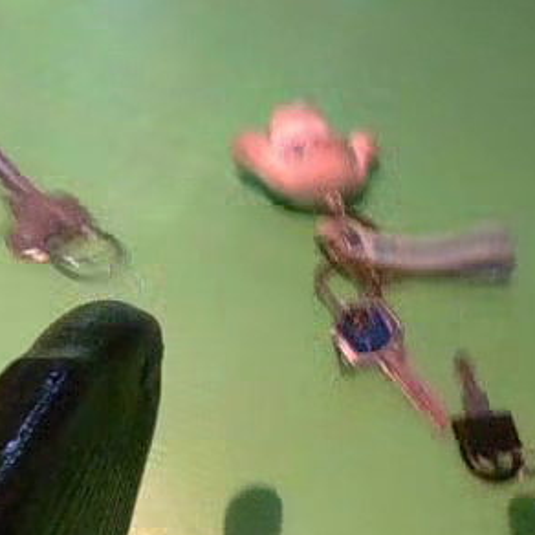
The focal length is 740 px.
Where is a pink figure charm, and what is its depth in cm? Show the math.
Position in the image: (312, 165)
Endpoints: (283, 198), (324, 116)
Size in the image = √((324 − 283)² + (198 − 116)²) = 92 px
Real size ≈ 3.4 cm
Distance = focal length × real size / size in the image = 740 × 3.4 / 92 = 27.3 cm
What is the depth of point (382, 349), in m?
0.249
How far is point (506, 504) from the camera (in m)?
0.232
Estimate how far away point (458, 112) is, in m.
0.321
